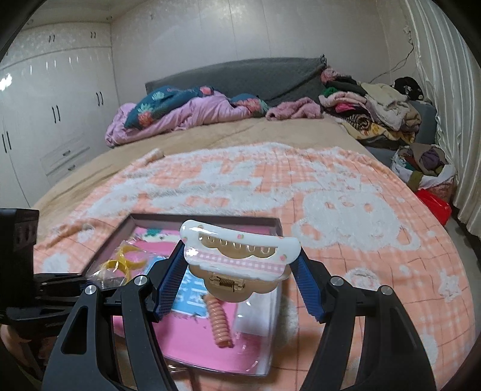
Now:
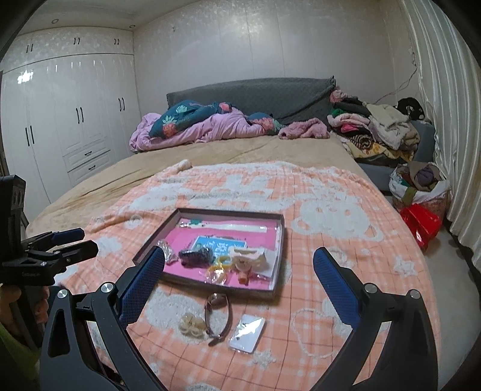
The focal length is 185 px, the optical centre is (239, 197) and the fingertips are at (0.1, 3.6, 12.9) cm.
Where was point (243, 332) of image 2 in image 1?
out of view
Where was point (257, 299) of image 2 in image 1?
[241, 376]
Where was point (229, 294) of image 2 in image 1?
[193, 369]
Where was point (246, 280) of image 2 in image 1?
[227, 342]
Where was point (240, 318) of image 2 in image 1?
out of view
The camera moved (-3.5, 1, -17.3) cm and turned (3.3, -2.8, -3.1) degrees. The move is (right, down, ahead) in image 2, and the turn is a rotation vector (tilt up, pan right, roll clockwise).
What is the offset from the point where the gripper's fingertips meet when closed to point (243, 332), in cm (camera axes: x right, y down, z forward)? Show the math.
In image 1: out of view, so can't triangulate
Estimated depth: about 23.2 cm
Right of the camera: about 0.7 cm
Down from the camera: about 21.0 cm
From the fingertips = (right, down, depth) - fingertips = (0.7, 21.0, 23.2) - (0.1, 3.6, 12.9) = (0.6, 17.4, 10.3) cm
Between the fingers? no
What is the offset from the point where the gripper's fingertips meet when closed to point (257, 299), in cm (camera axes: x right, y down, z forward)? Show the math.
In image 1: (241, 376)
Lens distortion: too large to triangulate
Estimated depth: about 28.6 cm
Right of the camera: about 3.3 cm
Down from the camera: about 17.6 cm
From the fingertips = (right, down, depth) - fingertips = (3.3, 17.6, 28.6) - (0.1, 3.6, 12.9) = (3.2, 14.0, 15.7) cm
Between the fingers? no
